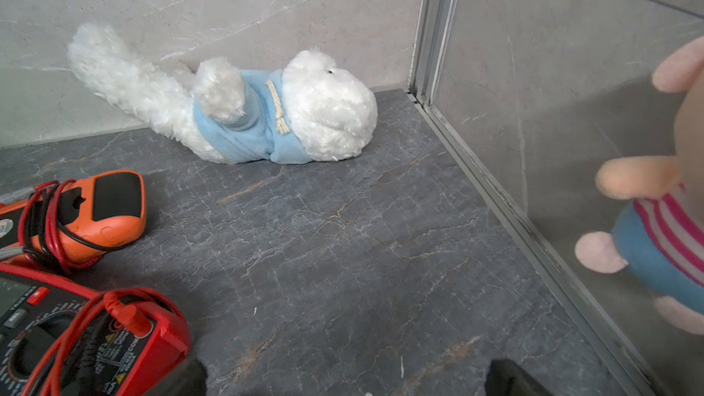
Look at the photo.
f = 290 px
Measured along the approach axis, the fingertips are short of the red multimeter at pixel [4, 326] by 7.3 cm.
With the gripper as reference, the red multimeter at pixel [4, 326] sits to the left.
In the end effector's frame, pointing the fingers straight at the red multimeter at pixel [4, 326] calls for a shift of 22.9 cm left and 6.5 cm down.
